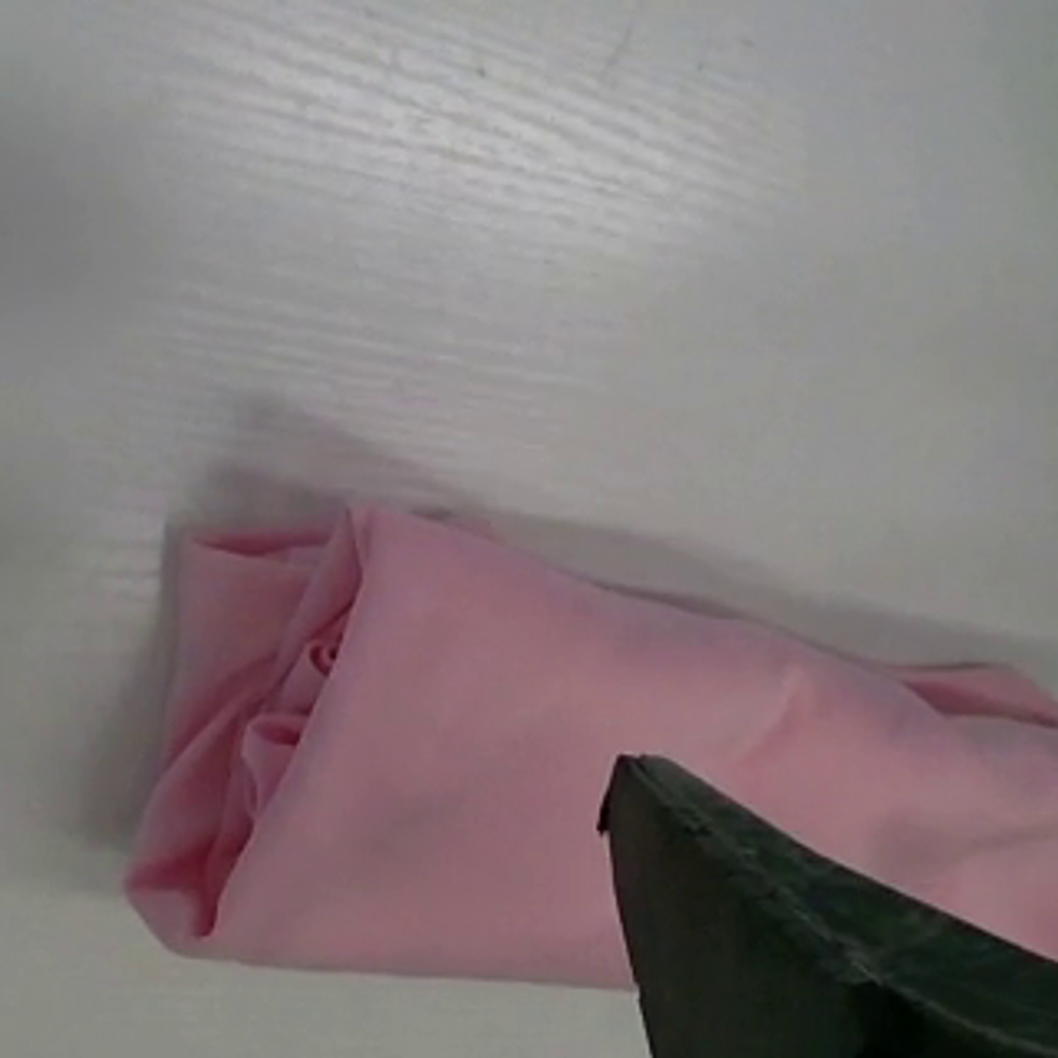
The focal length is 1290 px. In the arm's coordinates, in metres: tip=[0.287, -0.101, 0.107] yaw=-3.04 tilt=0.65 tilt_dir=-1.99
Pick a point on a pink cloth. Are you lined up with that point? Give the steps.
Pink cloth: pixel (403, 716)
Going straight down, the gripper lands at: (118, 559)
Offset right in the picture ≈ 0.038 m
Offset up in the picture ≈ -0.020 m
Picture right, in the arm's axes = (cos(yaw), sin(yaw)) = (cos(-3.04), sin(-3.04)) = (-0.995, -0.101)
Picture up, in the arm's axes = (-sin(yaw), cos(yaw)) = (0.101, -0.995)
Move = offset right × picture right + offset up × picture up = 0.038 × (-0.995, -0.101) + (-0.020) × (0.101, -0.995) = (-0.040, 0.016) m
Goal = tip + move = (0.287, -0.101) + (-0.040, 0.016) = (0.247, -0.085) m
Length of the move = √((-0.040)² + 0.016²) = 0.043 m
Lined up (within 0.02 m)? 0.043 ≥ 0.02, so no
